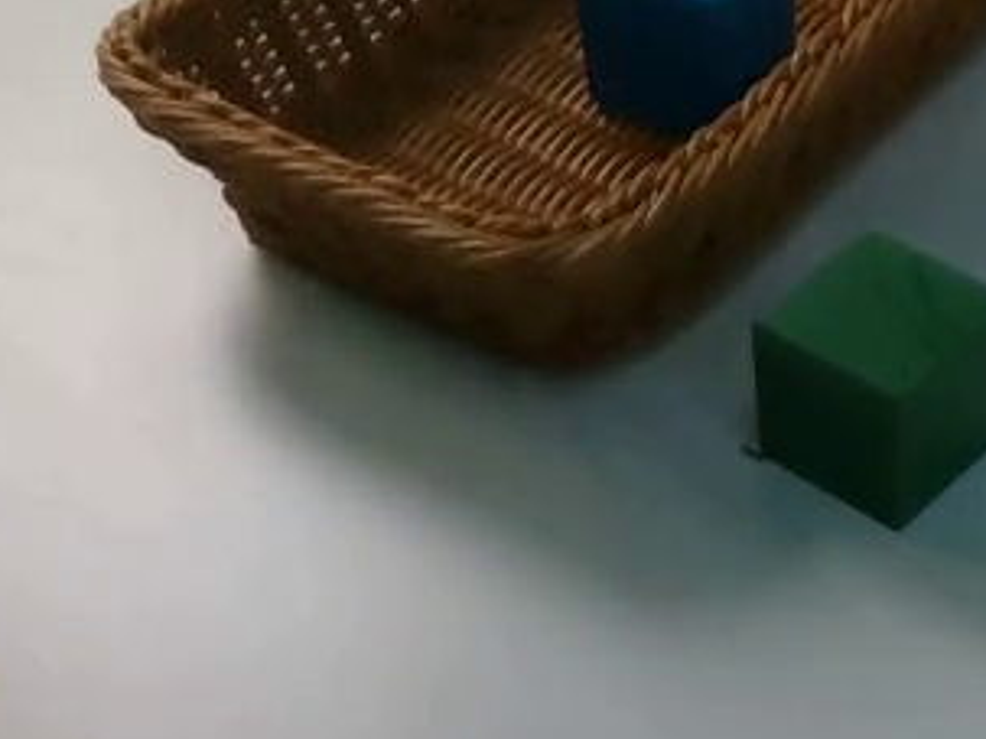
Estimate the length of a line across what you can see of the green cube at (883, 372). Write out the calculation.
Real size: about 6.6 cm
Edge pixels: (821, 484), (944, 266)
Size in the image = sqrt((944 - 821)^2 + (484 - 266)^2) = 250 px
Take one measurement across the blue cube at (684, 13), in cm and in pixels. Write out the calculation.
Real size: about 6.6 cm
Edge pixels: (580, 13), (792, 13)
Size in the image = 792 - 580 = 212 px
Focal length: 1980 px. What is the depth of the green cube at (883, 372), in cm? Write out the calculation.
Distance from the camera = focal length * real size / size in the image = 1980 * 6.6 / 250 = 52.3 cm
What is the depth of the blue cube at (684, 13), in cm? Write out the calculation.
Distance from the camera = focal length * real size / size in the image = 1980 * 6.6 / 212 = 61.6 cm
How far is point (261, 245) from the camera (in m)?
0.621
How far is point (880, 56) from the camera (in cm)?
58.5
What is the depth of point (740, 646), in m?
0.506
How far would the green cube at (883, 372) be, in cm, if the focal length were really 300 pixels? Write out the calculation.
Distance from the camera = focal length * real size / size in the image = 300 * 6.6 / 250 = 7.9 cm
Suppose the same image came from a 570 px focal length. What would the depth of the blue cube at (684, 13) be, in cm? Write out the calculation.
Distance from the camera = focal length * real size / size in the image = 570 * 6.6 / 212 = 17.7 cm
